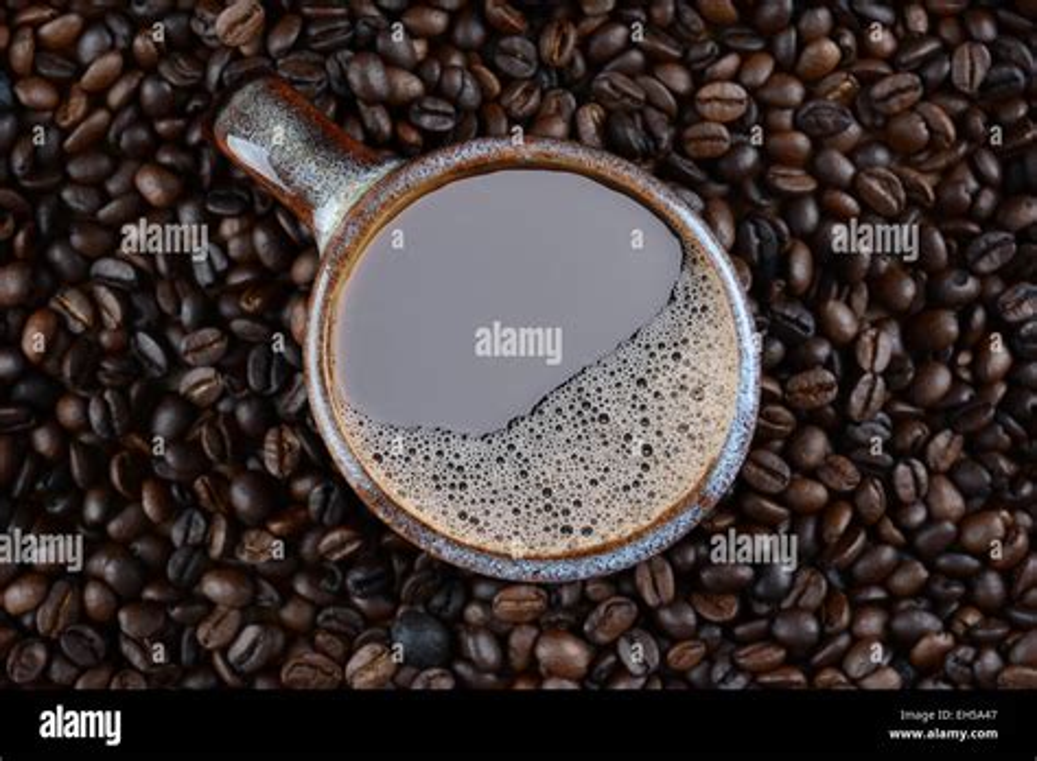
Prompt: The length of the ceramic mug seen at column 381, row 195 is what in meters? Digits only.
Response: 0.130

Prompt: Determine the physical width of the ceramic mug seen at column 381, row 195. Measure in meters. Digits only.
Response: 0.081

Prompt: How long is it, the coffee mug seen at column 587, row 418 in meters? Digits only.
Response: 0.132

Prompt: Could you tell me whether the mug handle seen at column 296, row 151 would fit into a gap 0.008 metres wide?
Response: nope

